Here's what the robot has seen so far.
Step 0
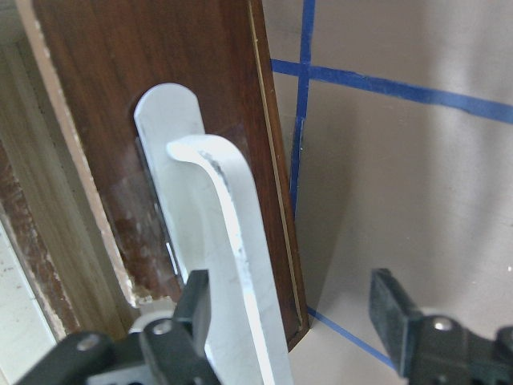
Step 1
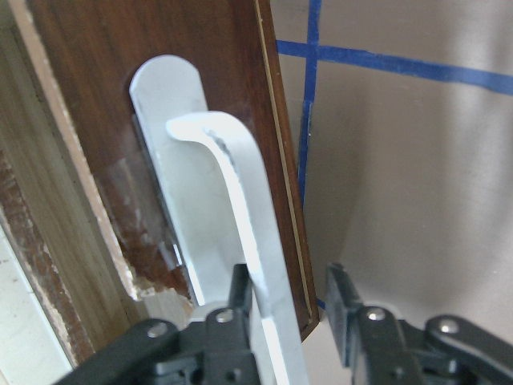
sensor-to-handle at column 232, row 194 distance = 13.2 cm
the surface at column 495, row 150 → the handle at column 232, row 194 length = 16.5 cm
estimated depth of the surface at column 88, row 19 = 12.1 cm
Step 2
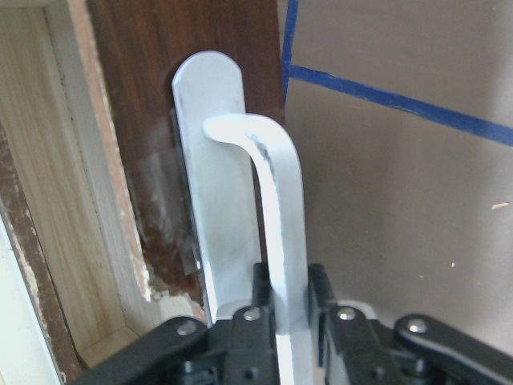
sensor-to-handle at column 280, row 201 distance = 12.1 cm
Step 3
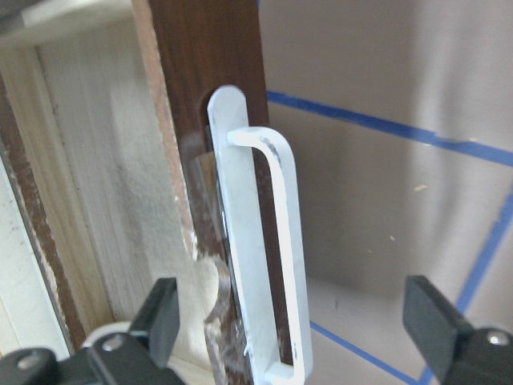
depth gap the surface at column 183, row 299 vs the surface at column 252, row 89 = 10.8 cm
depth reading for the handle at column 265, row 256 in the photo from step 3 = 19.8 cm
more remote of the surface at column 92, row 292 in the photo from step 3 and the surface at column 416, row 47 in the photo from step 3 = the surface at column 92, row 292 in the photo from step 3
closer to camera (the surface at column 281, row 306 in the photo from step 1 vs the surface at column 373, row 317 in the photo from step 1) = the surface at column 373, row 317 in the photo from step 1
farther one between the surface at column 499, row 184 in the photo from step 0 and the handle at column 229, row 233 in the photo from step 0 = the surface at column 499, row 184 in the photo from step 0
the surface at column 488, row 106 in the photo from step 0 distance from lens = 20.8 cm
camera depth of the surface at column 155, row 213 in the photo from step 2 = 13.3 cm
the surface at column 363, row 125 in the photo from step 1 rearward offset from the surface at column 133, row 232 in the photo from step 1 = 12.0 cm
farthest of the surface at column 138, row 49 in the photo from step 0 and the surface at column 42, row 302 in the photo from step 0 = the surface at column 42, row 302 in the photo from step 0
